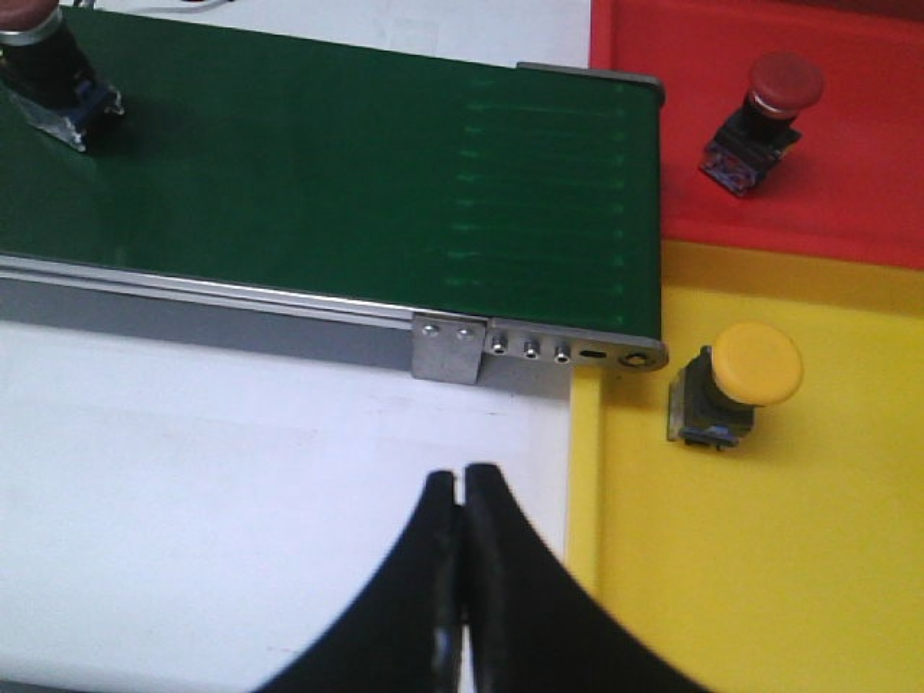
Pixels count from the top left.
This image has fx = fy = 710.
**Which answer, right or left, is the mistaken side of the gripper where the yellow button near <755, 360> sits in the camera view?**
Left.

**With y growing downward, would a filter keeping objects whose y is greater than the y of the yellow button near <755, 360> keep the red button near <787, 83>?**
No.

